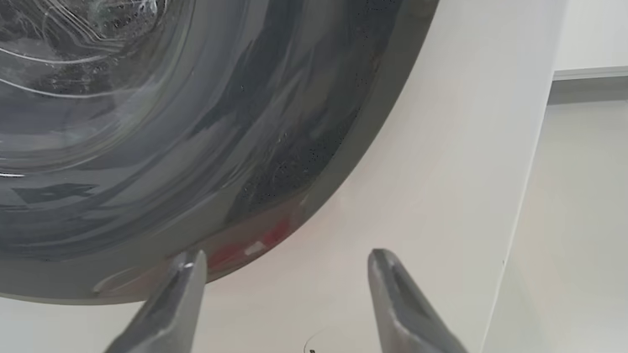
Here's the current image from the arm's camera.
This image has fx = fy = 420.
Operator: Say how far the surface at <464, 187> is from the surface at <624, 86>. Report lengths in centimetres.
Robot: 95.3
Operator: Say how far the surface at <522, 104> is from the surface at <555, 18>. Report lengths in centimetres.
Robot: 3.6
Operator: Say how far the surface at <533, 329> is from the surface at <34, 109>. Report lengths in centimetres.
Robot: 50.4
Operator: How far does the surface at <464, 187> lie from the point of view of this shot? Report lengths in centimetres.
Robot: 22.9
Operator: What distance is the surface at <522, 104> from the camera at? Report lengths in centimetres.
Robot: 20.1
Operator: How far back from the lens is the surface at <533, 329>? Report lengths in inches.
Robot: 17.6
